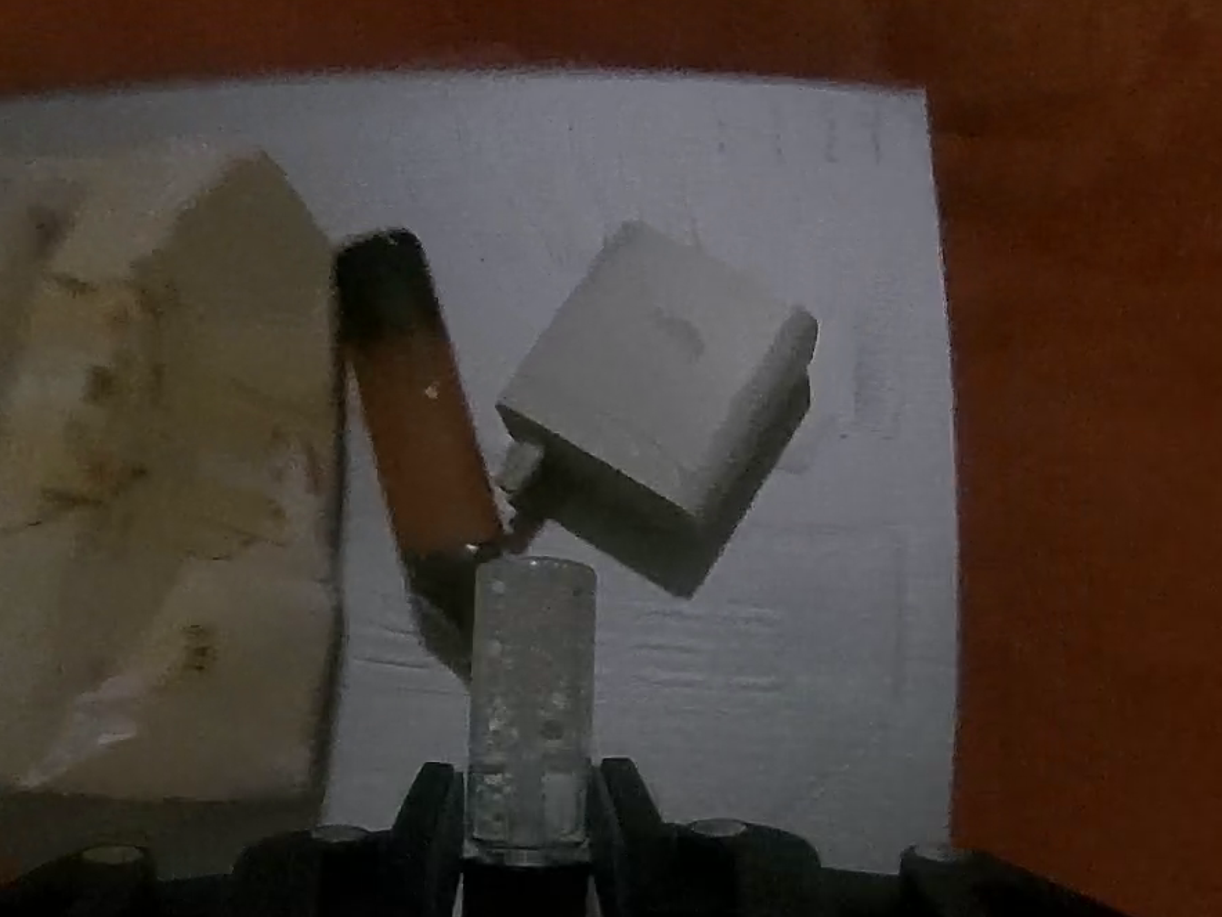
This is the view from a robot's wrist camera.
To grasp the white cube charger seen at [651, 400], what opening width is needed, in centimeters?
6.0 cm

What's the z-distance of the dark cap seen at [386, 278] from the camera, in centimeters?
About 26.3 cm from the camera.

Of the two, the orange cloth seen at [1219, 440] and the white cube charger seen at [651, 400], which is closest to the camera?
The white cube charger is closer.

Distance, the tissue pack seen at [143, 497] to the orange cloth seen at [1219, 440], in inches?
Somewhere around 12.3 in.

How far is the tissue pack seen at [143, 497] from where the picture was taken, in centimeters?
Approximately 19.9 cm.

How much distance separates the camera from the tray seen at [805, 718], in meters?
Estimated at 0.250 m.

